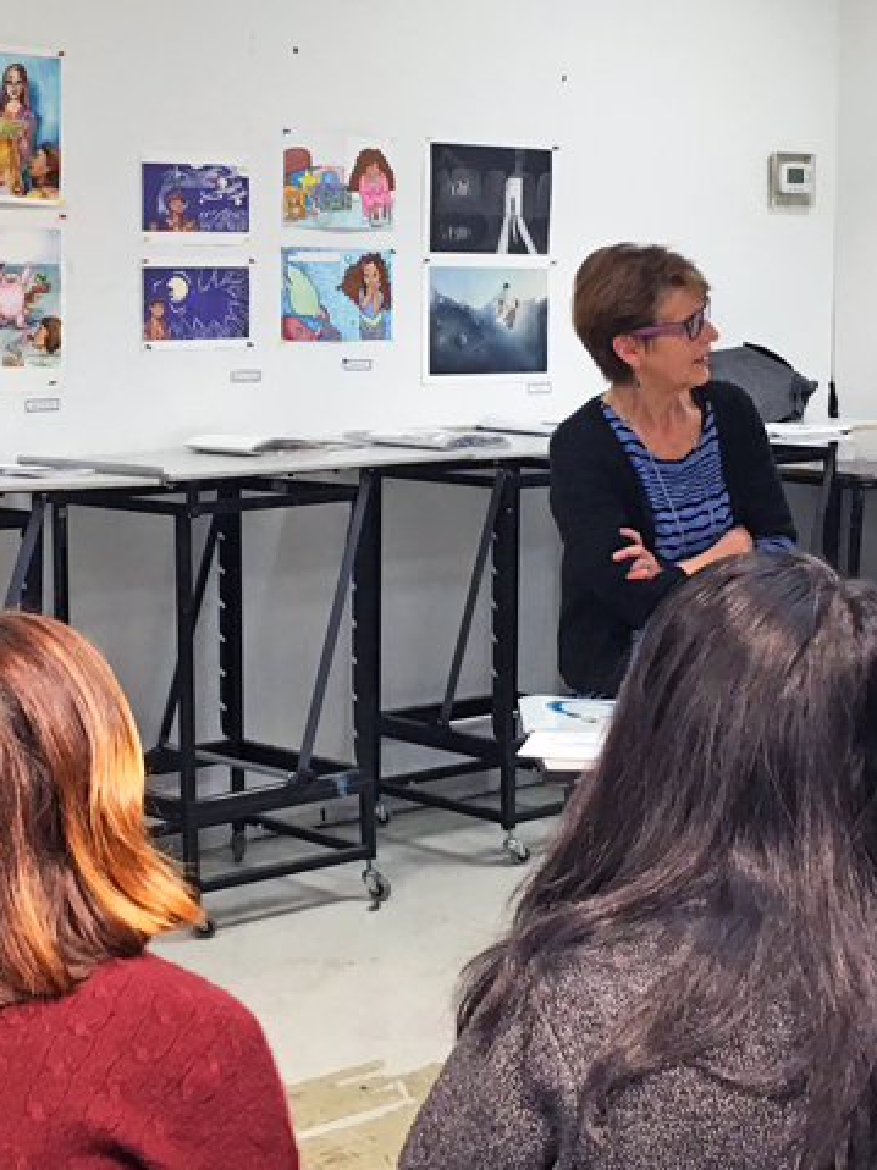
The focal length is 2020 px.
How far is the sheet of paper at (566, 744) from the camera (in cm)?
238.1
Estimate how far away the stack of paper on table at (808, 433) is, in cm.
487.9
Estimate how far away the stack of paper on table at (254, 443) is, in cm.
432.2
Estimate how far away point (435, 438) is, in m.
4.693
